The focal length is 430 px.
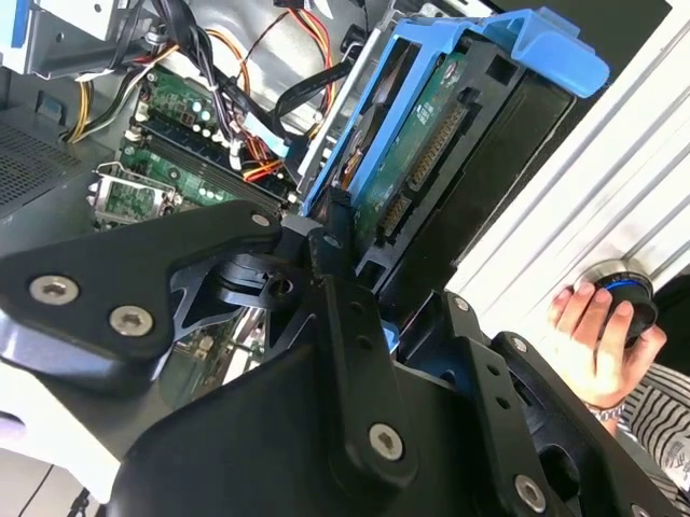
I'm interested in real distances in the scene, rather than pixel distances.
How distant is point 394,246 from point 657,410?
2.336ft

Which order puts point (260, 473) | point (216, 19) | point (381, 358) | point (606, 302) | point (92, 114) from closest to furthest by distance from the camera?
1. point (260, 473)
2. point (381, 358)
3. point (216, 19)
4. point (92, 114)
5. point (606, 302)

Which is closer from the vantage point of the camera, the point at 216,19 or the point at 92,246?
the point at 92,246

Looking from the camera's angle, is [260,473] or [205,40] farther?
[205,40]

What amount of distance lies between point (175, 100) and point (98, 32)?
0.525 ft

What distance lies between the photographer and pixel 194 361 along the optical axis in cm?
46.0

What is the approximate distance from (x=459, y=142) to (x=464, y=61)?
21 millimetres

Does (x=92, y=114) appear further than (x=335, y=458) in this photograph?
Yes

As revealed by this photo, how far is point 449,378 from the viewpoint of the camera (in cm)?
10.1

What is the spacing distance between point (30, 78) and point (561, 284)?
1.783ft

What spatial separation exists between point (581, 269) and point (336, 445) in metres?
0.455

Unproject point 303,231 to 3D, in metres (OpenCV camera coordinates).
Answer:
(-0.011, -0.007, 0.124)

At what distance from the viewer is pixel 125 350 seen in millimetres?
61

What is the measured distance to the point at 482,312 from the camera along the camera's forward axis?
1.560ft

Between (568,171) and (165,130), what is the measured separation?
14.10 inches

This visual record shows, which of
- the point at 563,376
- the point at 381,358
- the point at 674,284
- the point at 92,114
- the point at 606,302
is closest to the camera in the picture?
the point at 381,358

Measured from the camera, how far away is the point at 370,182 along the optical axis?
0.479 feet

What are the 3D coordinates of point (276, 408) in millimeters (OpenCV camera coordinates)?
(-10, 24, 67)

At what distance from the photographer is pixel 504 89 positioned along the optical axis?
100mm

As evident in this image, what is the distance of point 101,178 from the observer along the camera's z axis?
376 millimetres

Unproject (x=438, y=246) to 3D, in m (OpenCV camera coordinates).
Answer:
(0.027, -0.003, 0.120)

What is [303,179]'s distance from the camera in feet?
0.825

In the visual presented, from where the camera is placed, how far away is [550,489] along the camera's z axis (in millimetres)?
69
